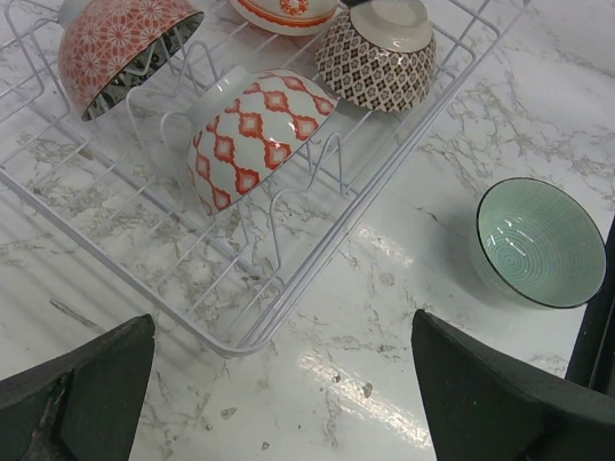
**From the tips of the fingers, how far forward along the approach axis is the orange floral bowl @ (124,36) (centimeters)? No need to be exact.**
Around 20 centimeters to go.

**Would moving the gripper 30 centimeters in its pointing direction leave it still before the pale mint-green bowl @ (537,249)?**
No.

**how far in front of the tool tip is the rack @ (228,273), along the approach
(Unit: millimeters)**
139 millimeters.

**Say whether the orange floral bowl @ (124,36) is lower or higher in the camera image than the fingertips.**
In the camera image, the orange floral bowl @ (124,36) appears higher than the fingertips.

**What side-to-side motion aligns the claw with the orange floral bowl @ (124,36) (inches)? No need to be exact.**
From here, 4 inches to the left.

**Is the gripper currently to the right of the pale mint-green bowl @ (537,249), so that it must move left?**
No.

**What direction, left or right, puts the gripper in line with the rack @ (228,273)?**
From what I can see, left.

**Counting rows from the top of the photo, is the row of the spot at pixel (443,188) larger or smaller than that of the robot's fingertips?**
The row number is smaller for the spot at pixel (443,188).

